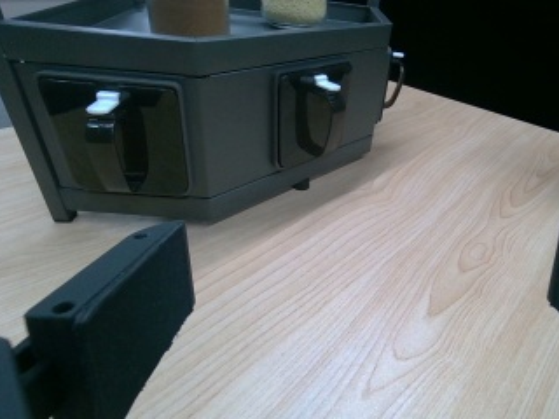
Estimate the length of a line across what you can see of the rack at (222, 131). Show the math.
Real size ≈ 32.4 cm
Edge pixels: (7, 110), (381, 110)
Size in the image = 381 - 7 = 374 px
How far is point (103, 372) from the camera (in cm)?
6.2
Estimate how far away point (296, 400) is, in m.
0.203
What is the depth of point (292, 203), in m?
0.364
